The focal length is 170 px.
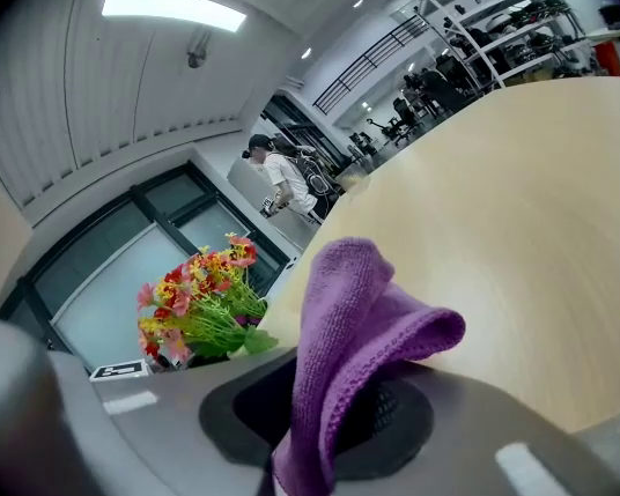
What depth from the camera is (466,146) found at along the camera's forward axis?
12.05 inches

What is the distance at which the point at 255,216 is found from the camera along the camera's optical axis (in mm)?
2611

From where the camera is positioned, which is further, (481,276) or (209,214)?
(209,214)

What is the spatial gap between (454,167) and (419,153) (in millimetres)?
310

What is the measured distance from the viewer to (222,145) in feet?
8.726

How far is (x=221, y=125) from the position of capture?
8.987 ft

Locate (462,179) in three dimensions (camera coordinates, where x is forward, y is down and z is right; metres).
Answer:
(0.245, -0.130, 0.272)

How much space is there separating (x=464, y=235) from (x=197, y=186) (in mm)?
3313

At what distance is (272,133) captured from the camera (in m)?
3.808

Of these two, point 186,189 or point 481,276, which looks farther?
point 186,189

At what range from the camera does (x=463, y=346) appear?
0.314 ft

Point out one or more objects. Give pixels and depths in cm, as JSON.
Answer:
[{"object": "purple cloth", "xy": [353, 316], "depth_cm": 7.4}]

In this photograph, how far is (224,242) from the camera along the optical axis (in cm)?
241.0

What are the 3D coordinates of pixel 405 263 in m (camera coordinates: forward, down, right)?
(0.230, 0.020, 0.137)

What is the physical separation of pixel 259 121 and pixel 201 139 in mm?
1865

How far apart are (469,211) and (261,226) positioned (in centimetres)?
267.2

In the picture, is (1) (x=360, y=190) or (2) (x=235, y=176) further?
(2) (x=235, y=176)

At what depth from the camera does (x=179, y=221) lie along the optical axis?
6.908 ft
